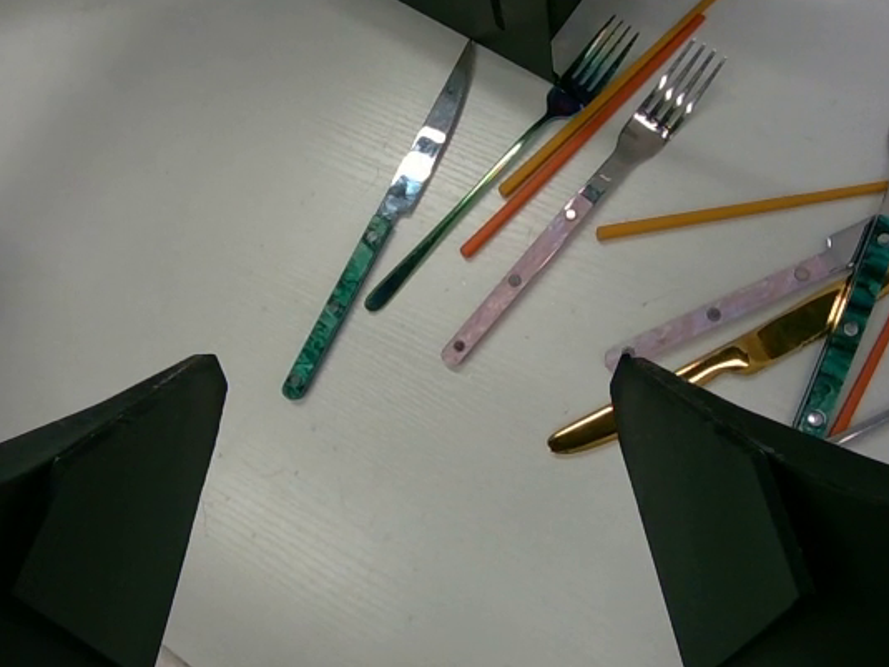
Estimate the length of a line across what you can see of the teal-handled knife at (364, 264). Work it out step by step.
True size: about 21.9 cm
Edges: (292, 398), (472, 65)
Size in the image = sqrt((472 - 292)^2 + (398 - 65)^2) = 379 px
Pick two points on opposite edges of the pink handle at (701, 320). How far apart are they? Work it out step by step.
True size: about 12.0 cm
Edges: (605, 365), (833, 260)
Size in the image = sqrt((833 - 605)^2 + (365 - 260)^2) = 251 px
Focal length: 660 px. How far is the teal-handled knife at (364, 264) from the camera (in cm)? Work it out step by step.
Distance from the camera = focal length * true size / size in the image = 660 * 21.9 / 379 = 38.1 cm
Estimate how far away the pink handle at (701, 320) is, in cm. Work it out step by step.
Distance from the camera = focal length * true size / size in the image = 660 * 12.0 / 251 = 31.6 cm
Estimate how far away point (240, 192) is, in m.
0.408
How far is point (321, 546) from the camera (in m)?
0.352
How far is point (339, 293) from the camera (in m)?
0.372
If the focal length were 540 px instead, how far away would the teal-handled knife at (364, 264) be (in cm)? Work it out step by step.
Distance from the camera = focal length * true size / size in the image = 540 * 21.9 / 379 = 31.2 cm
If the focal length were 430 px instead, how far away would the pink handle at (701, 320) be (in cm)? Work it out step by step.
Distance from the camera = focal length * true size / size in the image = 430 * 12.0 / 251 = 20.6 cm
